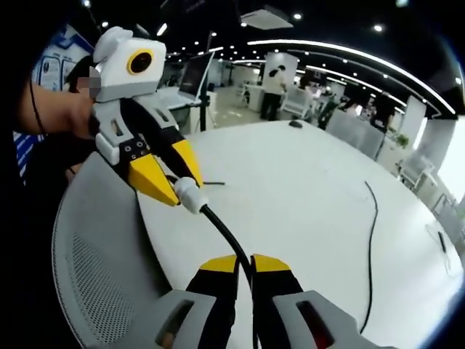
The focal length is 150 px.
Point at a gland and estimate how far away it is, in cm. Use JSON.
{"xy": [186, 192], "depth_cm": 11.1}
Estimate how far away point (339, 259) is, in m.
0.251
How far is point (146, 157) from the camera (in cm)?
10.5
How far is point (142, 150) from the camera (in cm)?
10.5
